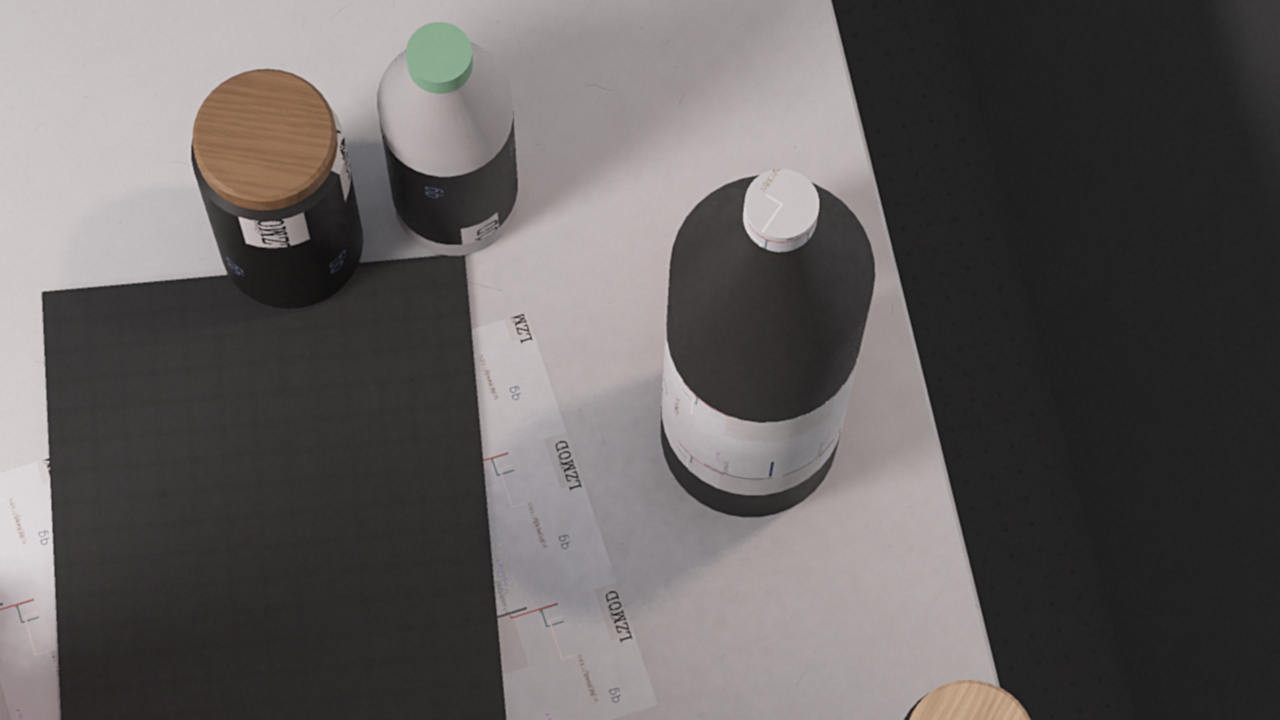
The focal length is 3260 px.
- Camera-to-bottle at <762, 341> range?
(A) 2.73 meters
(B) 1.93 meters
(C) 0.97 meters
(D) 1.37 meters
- (D) 1.37 meters
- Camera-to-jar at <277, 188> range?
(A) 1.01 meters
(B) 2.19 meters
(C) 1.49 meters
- (C) 1.49 meters
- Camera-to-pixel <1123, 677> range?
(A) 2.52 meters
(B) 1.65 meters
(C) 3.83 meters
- (A) 2.52 meters
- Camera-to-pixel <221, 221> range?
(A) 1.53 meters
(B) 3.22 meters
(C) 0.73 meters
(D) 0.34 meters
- (A) 1.53 meters
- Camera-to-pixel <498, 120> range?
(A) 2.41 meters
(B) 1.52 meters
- (B) 1.52 meters
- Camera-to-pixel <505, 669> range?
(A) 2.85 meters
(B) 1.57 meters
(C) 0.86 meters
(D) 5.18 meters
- (B) 1.57 meters
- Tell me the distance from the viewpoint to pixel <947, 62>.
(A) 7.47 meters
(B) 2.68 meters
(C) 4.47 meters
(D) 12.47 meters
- (B) 2.68 meters
